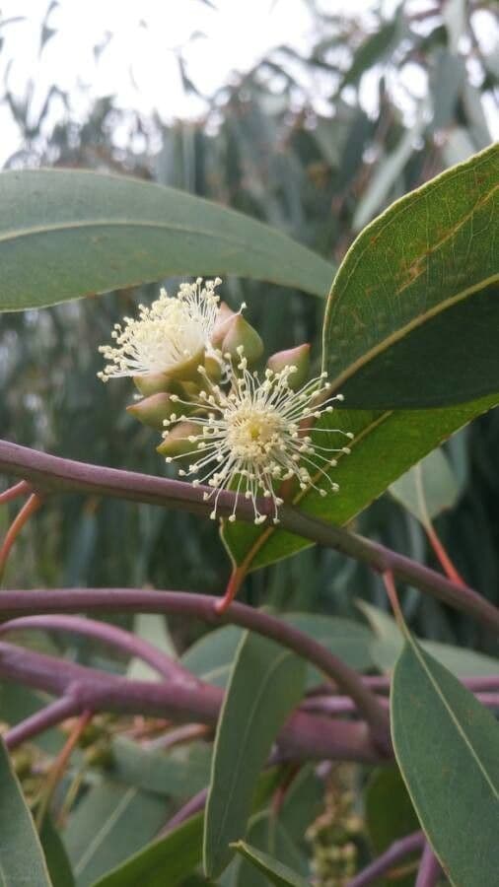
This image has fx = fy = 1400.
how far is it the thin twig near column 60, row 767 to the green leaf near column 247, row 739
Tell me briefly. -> roughly 3.7 cm
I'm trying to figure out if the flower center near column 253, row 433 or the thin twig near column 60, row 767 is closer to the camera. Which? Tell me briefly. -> That's the flower center.
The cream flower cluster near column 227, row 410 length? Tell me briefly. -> around 3.8 cm
